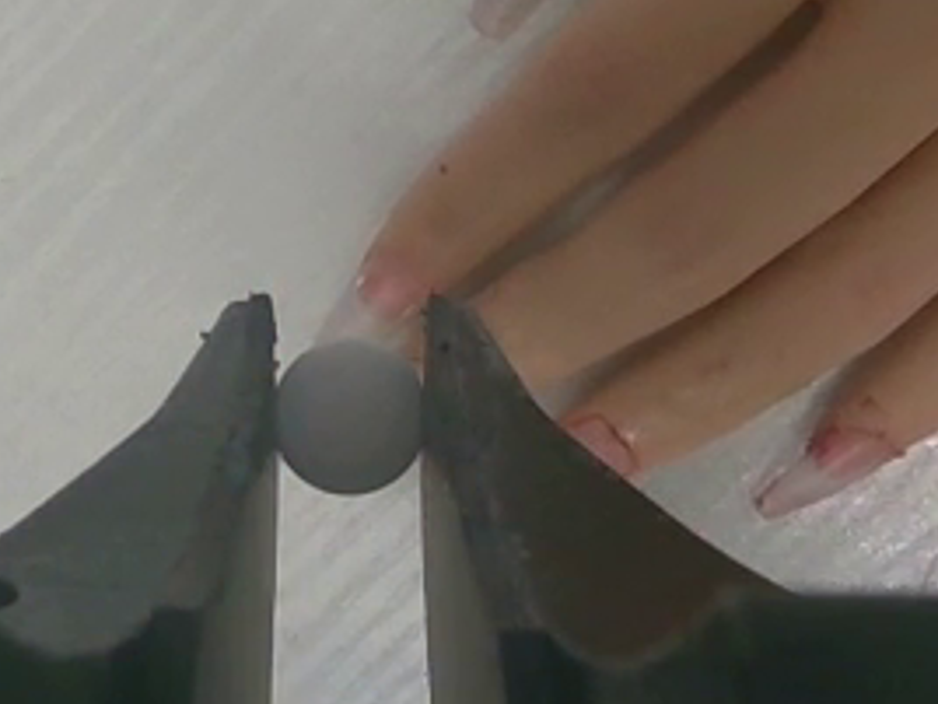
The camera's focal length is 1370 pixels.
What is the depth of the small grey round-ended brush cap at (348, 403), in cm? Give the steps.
True size ≈ 1.4 cm
Opposite edges: (348, 341), (348, 492)
Size in the image = 492 - 341 = 151 px
Distance from the camera = focal length · true size / size in the image = 1370 · 1.4 / 151 = 12.7 cm
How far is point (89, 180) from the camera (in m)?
0.20
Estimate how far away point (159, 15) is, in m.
0.20
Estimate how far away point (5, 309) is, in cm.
20.2
